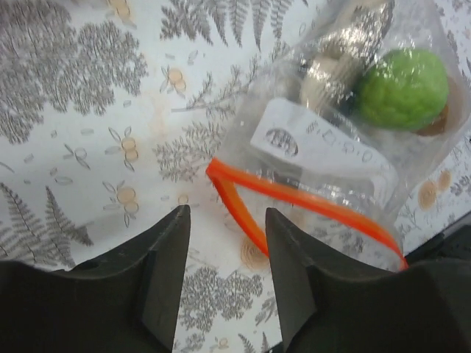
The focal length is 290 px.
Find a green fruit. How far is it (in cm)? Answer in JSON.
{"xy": [402, 91], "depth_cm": 24.4}
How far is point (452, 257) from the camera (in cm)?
39.0
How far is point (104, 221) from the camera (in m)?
0.203
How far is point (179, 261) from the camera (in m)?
0.120
